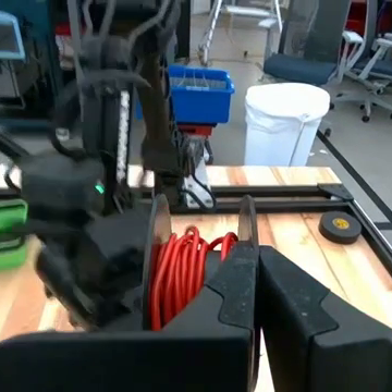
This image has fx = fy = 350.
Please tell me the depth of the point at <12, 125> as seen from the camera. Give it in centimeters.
250.8 centimeters.
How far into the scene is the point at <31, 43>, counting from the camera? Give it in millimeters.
2246 millimeters.
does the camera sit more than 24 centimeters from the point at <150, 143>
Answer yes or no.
Yes.
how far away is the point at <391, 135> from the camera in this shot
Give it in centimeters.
302.7 centimeters.
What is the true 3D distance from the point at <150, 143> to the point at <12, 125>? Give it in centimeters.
231.3 centimeters.
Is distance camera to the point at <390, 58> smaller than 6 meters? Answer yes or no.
Yes.
